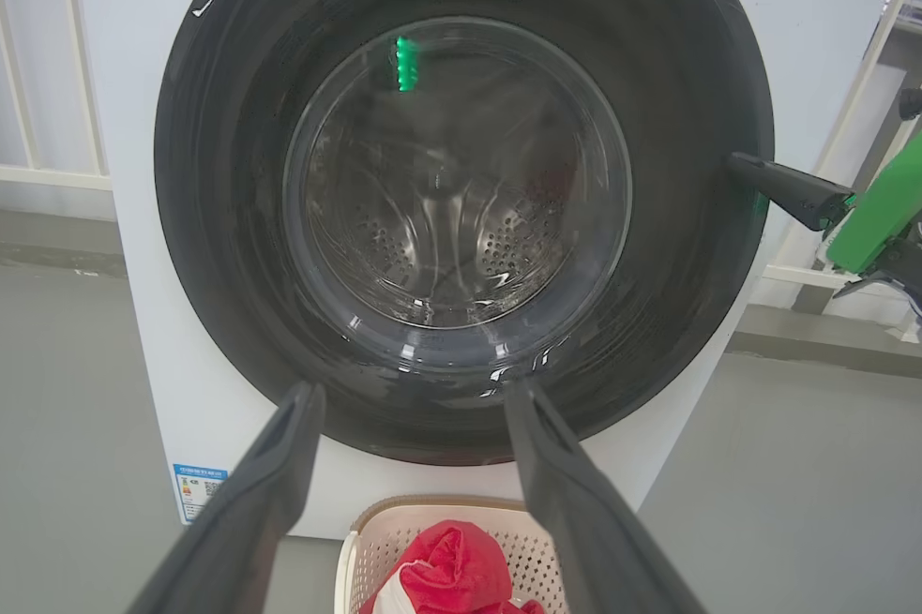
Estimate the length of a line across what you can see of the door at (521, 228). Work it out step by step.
Actual size ≈ 48.2 cm
Edge pixels: (162, 228), (762, 228)
Size in pixels = 762 - 162 = 600 px
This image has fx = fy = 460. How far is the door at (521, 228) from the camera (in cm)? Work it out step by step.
Depth = focal length · actual size / size in pixels = 460 · 48.2 / 600 = 37.0 cm
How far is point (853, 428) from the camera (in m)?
1.083
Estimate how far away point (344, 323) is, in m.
0.474
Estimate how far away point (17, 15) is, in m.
1.091
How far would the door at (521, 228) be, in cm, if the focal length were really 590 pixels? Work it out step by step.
Depth = focal length · actual size / size in pixels = 590 · 48.2 / 600 = 47.4 cm
